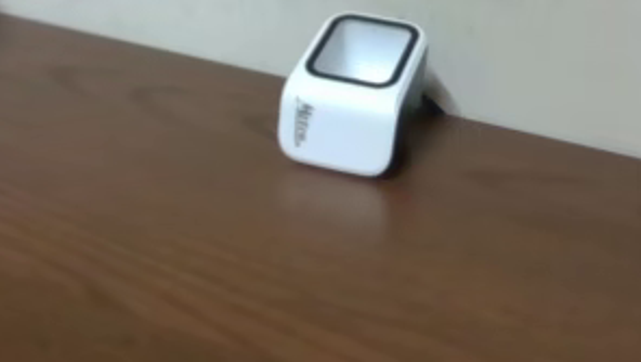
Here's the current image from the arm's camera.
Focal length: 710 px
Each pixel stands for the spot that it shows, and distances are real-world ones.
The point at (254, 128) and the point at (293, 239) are 16.5 cm apart.
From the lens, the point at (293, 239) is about 44.8 cm away.
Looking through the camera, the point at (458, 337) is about 36.9 cm away.
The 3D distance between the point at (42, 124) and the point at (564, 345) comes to 42.4 cm.
